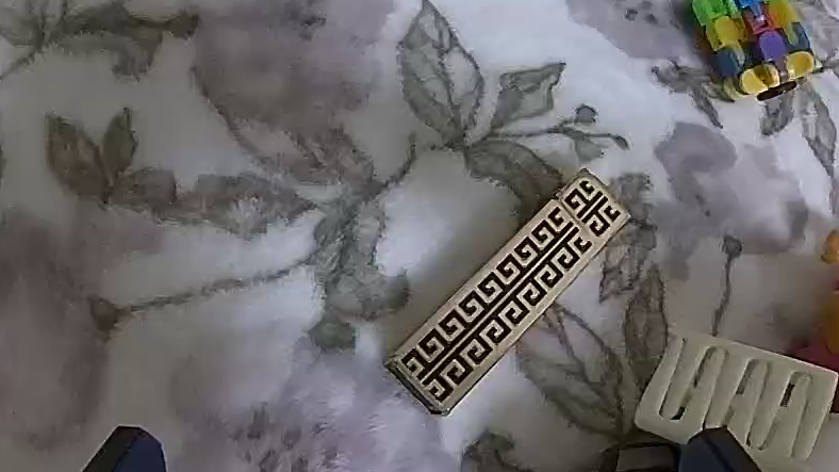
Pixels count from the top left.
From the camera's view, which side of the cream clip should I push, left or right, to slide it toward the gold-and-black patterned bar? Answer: right
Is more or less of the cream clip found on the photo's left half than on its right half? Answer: less
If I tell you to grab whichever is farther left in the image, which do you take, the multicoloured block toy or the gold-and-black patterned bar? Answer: the gold-and-black patterned bar
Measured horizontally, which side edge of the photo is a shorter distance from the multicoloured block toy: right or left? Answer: right
